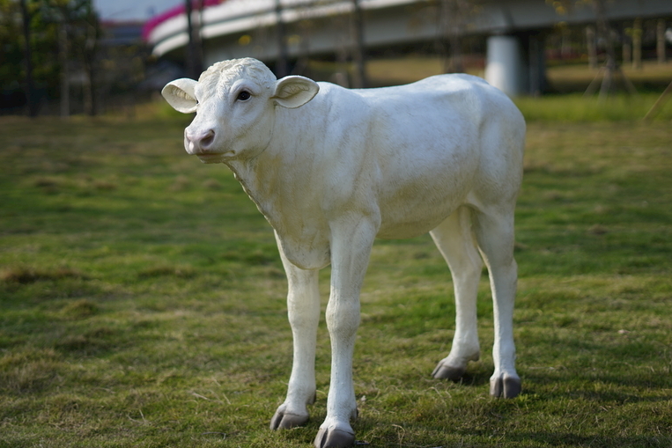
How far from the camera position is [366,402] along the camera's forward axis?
15.2 ft

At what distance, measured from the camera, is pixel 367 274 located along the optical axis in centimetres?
801

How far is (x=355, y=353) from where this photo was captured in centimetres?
552

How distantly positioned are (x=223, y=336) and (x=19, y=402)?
1.72 metres

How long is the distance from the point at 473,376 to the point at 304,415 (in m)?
1.33

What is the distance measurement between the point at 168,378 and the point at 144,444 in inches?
40.6

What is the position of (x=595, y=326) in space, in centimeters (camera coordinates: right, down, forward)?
(205, 81, 575)

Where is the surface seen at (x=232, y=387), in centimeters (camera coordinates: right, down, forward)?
(-69, 110, 494)

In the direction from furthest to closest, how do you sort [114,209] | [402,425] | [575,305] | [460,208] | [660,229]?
1. [114,209]
2. [660,229]
3. [575,305]
4. [460,208]
5. [402,425]

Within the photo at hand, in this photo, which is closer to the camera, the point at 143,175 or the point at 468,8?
the point at 143,175

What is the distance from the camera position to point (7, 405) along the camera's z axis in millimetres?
4580

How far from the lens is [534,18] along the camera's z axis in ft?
72.4

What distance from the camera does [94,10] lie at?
32221mm

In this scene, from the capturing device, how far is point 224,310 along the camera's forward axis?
667 cm

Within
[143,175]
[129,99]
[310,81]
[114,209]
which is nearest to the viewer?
[310,81]

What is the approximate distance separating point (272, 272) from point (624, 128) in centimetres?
1091

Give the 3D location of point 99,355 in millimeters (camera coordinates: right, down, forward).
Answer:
(-1774, 984, 5512)

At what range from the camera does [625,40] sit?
22469 mm

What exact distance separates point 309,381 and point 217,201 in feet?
25.6

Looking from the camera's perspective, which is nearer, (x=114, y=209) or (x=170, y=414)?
(x=170, y=414)

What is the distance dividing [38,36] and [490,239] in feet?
108

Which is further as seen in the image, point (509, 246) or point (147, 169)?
point (147, 169)

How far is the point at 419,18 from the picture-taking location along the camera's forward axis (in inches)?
965
